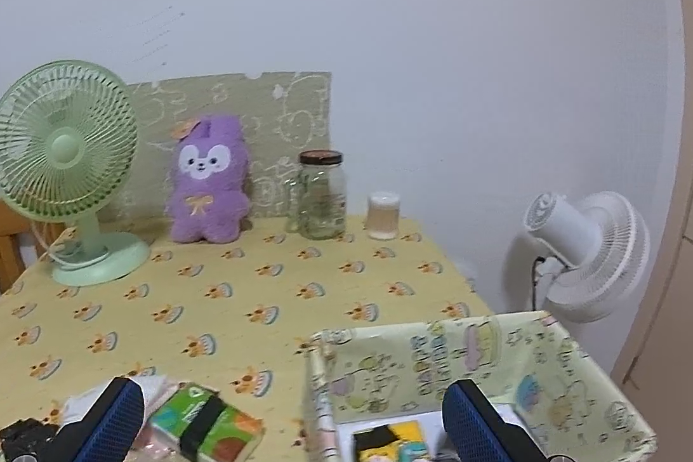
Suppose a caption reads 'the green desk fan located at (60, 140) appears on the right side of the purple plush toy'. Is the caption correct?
no
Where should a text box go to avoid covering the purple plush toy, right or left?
right
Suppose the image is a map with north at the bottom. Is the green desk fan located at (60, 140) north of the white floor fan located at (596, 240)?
no
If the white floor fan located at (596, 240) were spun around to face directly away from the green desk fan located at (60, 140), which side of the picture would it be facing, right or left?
right
